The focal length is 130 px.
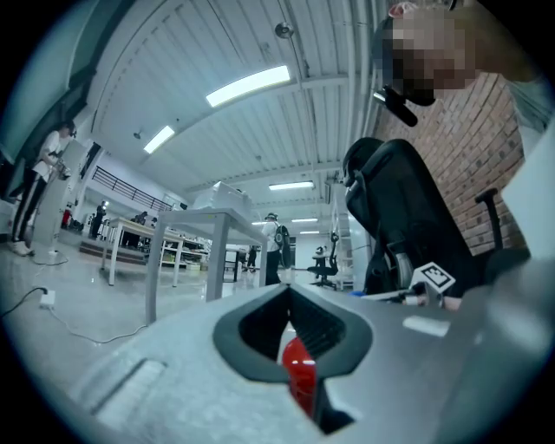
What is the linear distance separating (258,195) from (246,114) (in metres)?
2.759

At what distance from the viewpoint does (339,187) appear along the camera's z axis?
3242 mm

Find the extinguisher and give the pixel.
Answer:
[299,359]

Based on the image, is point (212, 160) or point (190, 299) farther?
point (212, 160)

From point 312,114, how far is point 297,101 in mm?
350

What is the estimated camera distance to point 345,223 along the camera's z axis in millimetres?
2495

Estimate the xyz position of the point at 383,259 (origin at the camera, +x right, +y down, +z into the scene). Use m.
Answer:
(0.311, 0.125, 0.344)

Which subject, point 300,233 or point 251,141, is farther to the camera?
point 300,233

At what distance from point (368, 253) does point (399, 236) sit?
731 millimetres

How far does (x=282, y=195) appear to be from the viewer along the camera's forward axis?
14.519 feet

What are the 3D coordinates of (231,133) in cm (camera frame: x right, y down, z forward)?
(-107.0, -173.3, 224.4)

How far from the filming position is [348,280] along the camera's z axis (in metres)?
2.172

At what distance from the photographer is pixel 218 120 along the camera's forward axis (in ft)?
6.345

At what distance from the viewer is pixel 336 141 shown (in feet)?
7.718

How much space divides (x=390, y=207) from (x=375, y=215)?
9.2cm

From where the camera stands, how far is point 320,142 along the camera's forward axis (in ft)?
7.962

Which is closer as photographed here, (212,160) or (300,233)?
(212,160)

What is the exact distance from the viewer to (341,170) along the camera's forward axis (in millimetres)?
2891
